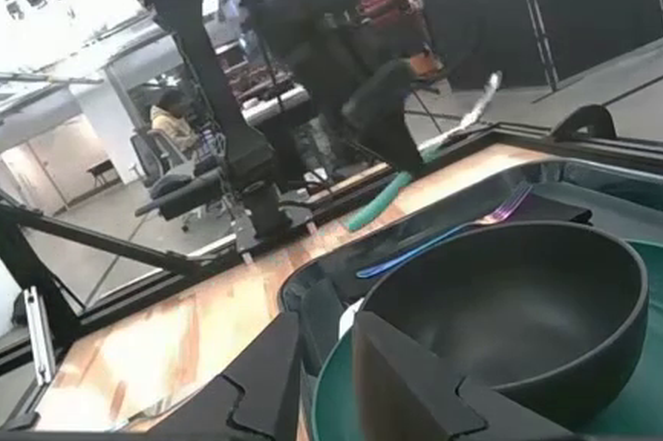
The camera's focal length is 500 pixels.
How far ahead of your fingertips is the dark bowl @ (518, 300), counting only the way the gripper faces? About 0.195 meters.
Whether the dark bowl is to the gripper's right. Yes.
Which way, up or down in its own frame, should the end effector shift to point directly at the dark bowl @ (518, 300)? Down.
